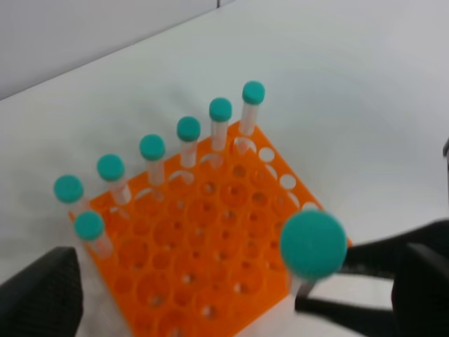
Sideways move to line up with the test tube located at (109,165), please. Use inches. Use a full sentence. To line the gripper up with the test tube located at (109,165), it needs to move 3.8 inches left.
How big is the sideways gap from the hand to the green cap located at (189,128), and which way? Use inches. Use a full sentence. Compared with the fingertips, the green cap located at (189,128) sits off to the side by 1.4 inches left.
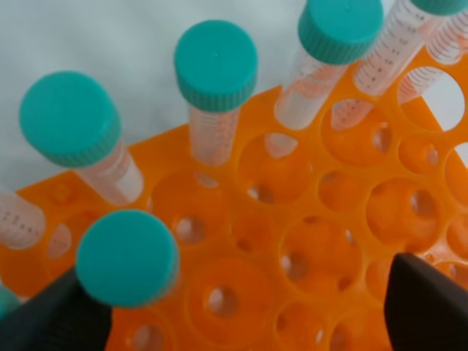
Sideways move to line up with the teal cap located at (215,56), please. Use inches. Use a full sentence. To line the gripper up with the teal cap located at (215,56), it needs to move 0.3 inches left.
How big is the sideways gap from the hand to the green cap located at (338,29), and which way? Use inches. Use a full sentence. Compared with the fingertips, the green cap located at (338,29) sits off to the side by 0.8 inches right.
